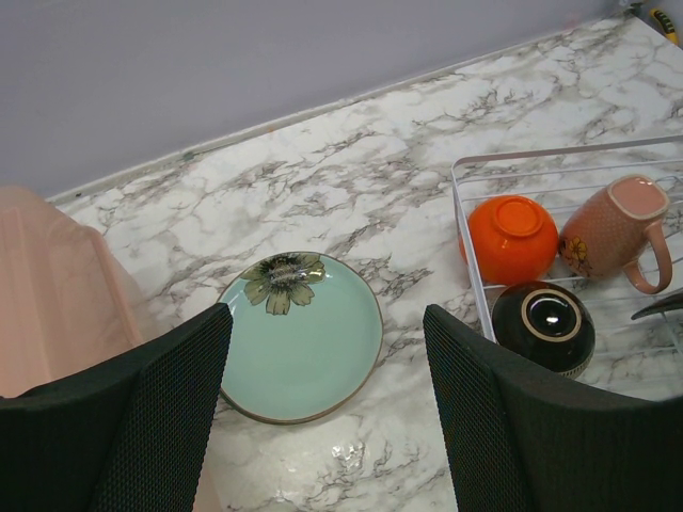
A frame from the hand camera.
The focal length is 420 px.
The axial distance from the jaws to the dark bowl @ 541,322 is 124 millimeters.
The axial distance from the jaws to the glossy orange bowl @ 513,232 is 227 millimeters.
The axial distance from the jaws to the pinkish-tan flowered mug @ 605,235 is 200 millimeters.
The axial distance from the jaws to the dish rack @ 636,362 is 120 millimeters.
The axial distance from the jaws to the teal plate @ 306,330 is 166 millimeters.
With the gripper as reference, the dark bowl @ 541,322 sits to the right.
